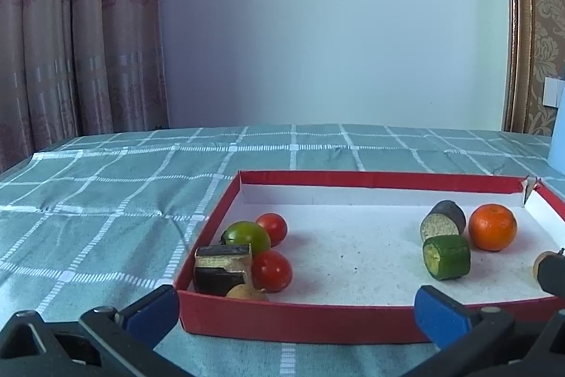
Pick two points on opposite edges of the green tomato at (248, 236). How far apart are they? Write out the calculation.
True span ~ 3.4 cm
Edges: (226, 229), (271, 245)
Span in the image = sqrt((271 - 226)**2 + (245 - 229)**2) = 48 px
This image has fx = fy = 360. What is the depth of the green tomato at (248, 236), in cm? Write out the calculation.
Distance = focal length * true span / span in the image = 360 * 3.4 / 48 = 25.5 cm
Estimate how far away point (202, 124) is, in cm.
131.8
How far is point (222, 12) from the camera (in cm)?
112.9
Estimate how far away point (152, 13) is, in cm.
114.8
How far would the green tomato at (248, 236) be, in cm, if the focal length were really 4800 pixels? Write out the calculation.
Distance = focal length * true span / span in the image = 4800 * 3.4 / 48 = 340.0 cm
